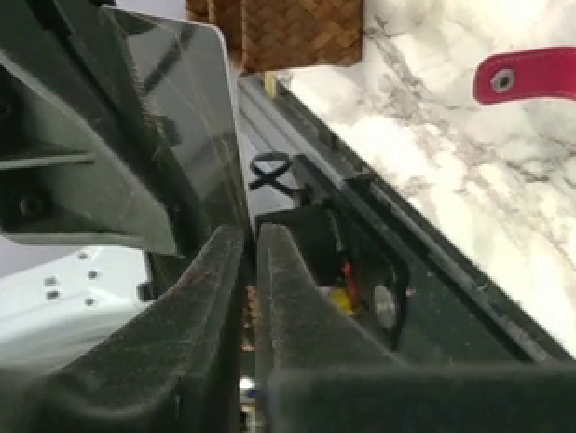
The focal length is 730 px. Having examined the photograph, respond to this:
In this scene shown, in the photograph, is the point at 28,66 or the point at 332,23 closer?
the point at 28,66

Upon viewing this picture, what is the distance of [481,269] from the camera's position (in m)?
0.386

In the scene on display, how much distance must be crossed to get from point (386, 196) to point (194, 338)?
40.5 centimetres

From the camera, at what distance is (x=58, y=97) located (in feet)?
0.602

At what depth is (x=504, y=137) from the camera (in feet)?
1.118

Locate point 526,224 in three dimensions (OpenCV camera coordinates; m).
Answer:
(0.110, 0.003, 0.339)

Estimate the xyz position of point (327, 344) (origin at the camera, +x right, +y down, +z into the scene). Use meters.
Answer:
(0.004, 0.014, 0.086)

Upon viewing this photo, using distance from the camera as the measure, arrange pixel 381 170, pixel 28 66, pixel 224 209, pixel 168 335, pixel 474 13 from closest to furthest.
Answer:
1. pixel 168 335
2. pixel 224 209
3. pixel 28 66
4. pixel 474 13
5. pixel 381 170

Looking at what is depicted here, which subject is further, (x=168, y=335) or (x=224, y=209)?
(x=224, y=209)

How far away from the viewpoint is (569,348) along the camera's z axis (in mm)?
327

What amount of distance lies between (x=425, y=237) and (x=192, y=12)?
0.273 m

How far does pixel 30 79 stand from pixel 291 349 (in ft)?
0.435

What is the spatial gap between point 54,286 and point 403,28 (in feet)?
0.943

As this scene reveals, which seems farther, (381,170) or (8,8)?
(381,170)

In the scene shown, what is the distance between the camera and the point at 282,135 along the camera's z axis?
677mm

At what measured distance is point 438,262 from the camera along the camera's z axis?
435 mm

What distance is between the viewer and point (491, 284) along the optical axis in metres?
0.383

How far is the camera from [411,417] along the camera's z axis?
0.033 m

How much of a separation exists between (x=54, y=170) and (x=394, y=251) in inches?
12.25

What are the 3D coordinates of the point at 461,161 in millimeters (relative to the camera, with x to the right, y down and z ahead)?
(91, -29, 383)

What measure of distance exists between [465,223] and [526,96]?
124 millimetres

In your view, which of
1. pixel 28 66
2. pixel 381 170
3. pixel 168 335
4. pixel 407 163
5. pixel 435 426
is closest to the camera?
pixel 435 426

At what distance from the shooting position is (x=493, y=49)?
1.104 ft
